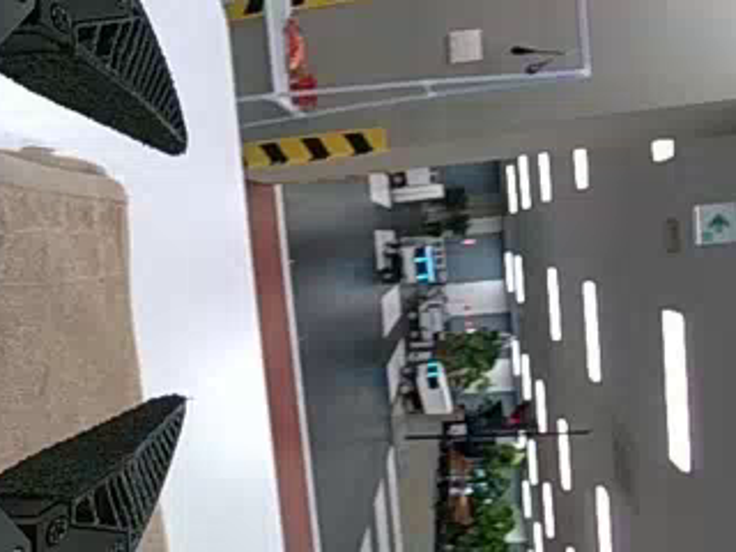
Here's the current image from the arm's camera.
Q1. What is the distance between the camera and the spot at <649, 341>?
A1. Approximately 4343 millimeters.

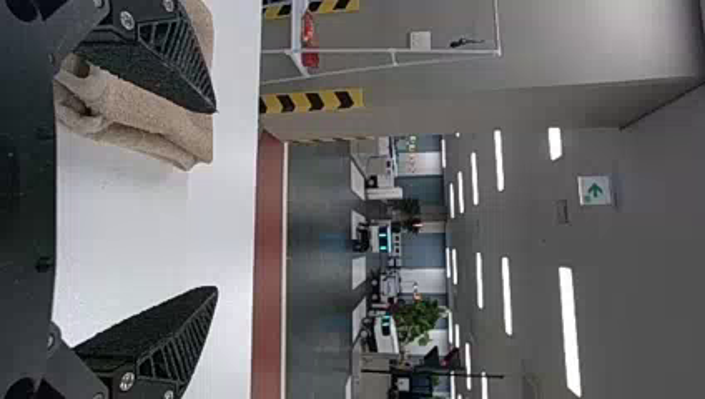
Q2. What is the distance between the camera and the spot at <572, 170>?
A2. Approximately 3570 millimeters.

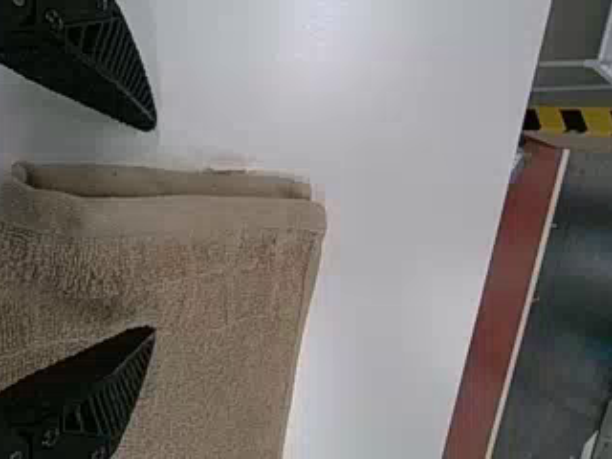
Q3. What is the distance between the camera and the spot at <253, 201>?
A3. Approximately 222 millimeters.

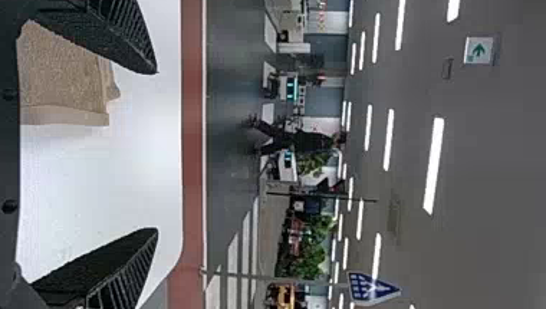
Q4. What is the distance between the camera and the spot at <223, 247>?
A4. Approximately 4203 millimeters.

